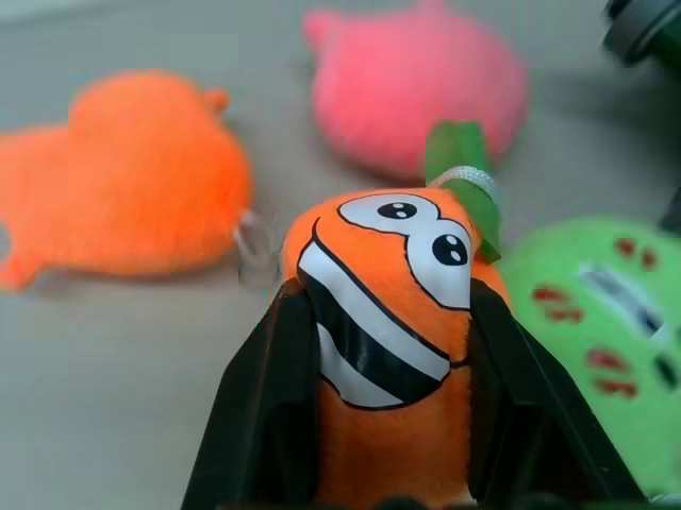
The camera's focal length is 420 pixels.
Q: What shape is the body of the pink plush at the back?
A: Rounded, like a ball
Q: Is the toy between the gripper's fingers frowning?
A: No, it's grinning.
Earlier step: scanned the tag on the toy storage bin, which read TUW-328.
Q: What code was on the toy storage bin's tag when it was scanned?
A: TUW-328
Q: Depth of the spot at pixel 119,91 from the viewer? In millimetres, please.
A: approximately 165 millimeters
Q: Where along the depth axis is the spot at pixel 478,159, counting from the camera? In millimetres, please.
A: approximately 109 millimeters
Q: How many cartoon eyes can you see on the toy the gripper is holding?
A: The held toy has two eyes.
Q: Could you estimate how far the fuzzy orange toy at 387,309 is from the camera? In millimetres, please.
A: approximately 74 millimeters
